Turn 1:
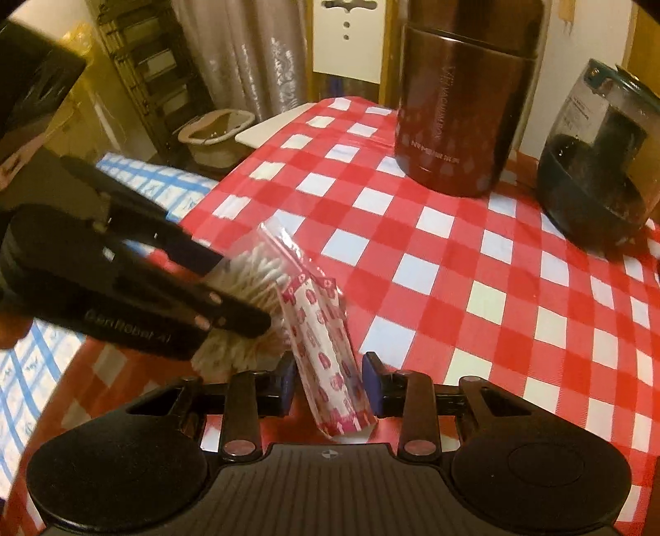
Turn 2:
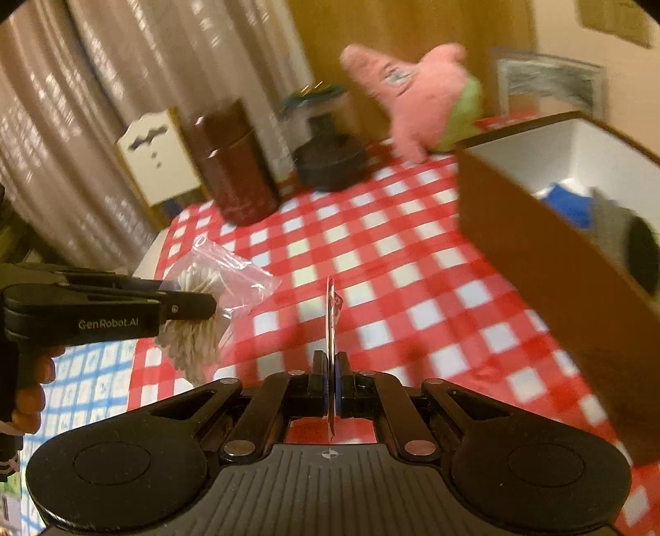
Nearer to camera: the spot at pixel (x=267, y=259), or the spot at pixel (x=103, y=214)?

spot at pixel (x=267, y=259)

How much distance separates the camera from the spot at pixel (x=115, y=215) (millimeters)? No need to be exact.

1370

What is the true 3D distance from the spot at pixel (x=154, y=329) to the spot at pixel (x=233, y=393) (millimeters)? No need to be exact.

68

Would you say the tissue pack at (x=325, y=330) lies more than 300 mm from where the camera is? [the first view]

No.

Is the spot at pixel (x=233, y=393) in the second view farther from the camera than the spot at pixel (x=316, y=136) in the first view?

No.

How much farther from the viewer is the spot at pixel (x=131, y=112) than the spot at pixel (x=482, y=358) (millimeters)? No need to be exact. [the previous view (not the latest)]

1087

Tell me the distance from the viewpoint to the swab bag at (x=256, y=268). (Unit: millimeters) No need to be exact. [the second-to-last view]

196

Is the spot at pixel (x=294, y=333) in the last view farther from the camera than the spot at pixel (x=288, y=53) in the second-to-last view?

No.

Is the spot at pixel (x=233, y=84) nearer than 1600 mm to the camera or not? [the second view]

Yes.

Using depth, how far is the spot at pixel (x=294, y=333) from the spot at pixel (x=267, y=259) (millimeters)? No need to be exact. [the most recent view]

135

